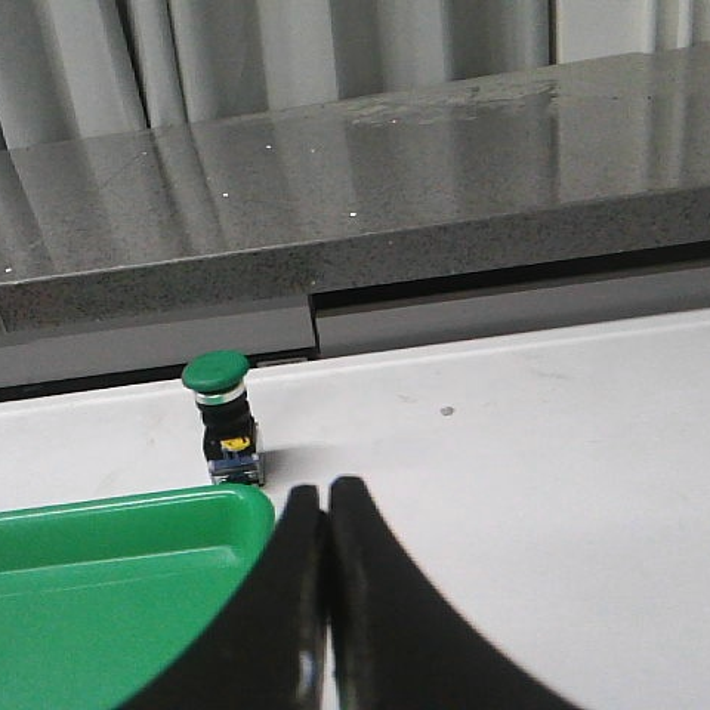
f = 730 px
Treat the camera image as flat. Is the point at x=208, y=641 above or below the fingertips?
In the camera image, the point at x=208, y=641 is below the fingertips.
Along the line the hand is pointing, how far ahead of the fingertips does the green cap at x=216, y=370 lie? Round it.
The green cap at x=216, y=370: 28 cm.
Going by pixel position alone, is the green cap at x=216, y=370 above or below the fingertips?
In the shot, the green cap at x=216, y=370 is above the fingertips.
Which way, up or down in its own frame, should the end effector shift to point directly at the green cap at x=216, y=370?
You'd move down.
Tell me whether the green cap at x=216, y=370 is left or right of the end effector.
Left, no doubt.
